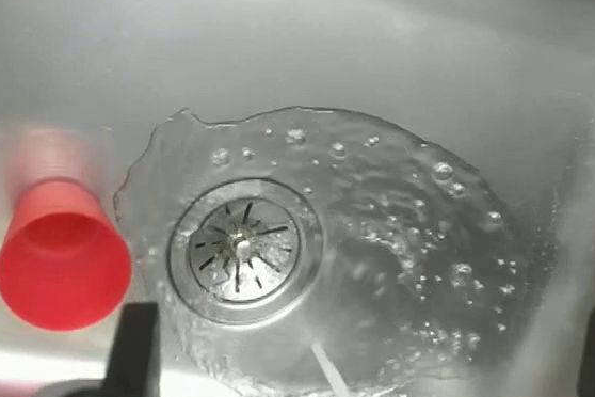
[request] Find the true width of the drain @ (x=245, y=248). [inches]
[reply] 4.3 inches.
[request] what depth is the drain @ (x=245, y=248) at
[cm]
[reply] 55.6 centimetres.
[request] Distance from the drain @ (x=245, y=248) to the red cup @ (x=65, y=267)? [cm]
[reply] 12.7 centimetres.
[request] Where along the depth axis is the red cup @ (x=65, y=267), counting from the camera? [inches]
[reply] 20.2 inches.
